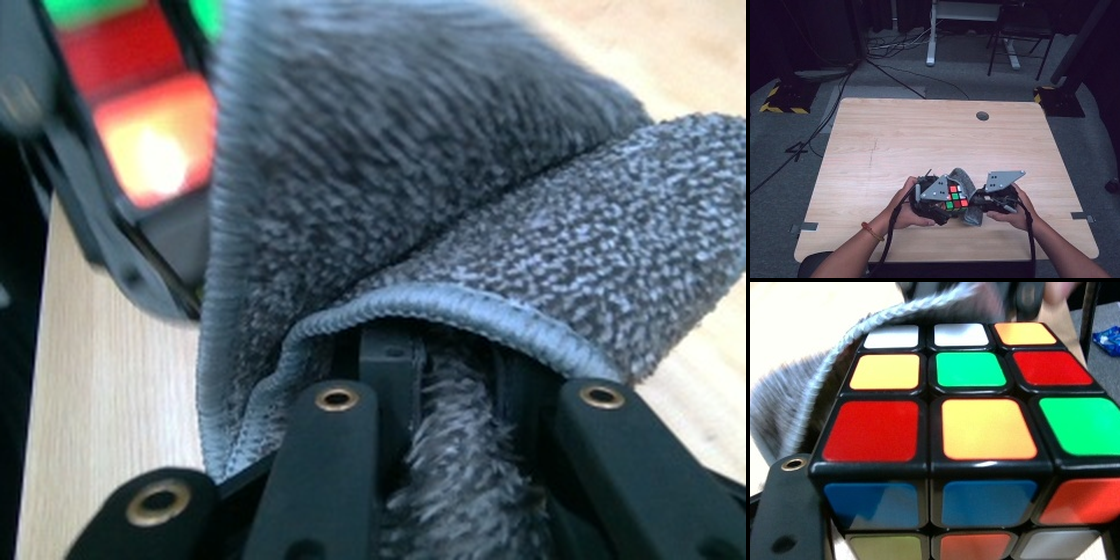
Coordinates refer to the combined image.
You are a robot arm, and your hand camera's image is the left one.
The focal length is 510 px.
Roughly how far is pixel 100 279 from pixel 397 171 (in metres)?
0.19

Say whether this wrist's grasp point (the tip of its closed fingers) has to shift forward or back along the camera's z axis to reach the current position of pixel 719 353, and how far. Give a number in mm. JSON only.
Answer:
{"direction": "forward", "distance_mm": 85}

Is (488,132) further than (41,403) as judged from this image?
No

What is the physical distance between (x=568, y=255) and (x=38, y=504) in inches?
7.43

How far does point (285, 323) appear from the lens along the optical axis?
8.9cm

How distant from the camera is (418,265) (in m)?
0.09

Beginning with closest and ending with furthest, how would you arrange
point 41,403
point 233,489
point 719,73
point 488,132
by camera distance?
point 233,489
point 488,132
point 41,403
point 719,73

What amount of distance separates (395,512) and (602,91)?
3.39 inches

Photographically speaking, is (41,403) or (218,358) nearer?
(218,358)

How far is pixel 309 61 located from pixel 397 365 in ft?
0.15

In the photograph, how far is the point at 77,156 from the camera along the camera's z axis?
9.6cm

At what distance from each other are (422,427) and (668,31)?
38.6 cm

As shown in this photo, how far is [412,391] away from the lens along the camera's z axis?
0.250 feet

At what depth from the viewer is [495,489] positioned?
0.07 meters

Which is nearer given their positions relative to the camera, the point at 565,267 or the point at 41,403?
the point at 565,267

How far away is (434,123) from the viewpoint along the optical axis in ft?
0.27

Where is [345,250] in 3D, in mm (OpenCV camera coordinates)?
(-4, -5, 86)

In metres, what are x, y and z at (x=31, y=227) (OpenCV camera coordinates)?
(-0.256, -0.039, 0.391)

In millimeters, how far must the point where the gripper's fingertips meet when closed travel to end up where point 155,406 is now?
133

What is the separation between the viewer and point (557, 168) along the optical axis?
3.83 inches

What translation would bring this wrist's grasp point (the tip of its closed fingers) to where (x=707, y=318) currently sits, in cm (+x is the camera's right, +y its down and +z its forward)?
(12.6, 1.0, 9.4)

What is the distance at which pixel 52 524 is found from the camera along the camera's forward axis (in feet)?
0.56

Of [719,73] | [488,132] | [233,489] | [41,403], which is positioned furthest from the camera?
[719,73]

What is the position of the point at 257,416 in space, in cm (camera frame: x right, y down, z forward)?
(-2.1, 2.5, 9.5)

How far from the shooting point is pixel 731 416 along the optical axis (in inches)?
7.13

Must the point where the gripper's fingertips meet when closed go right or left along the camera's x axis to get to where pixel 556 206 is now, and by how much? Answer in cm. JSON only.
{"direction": "right", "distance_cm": 1.8}

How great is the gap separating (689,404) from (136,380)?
8.31 inches
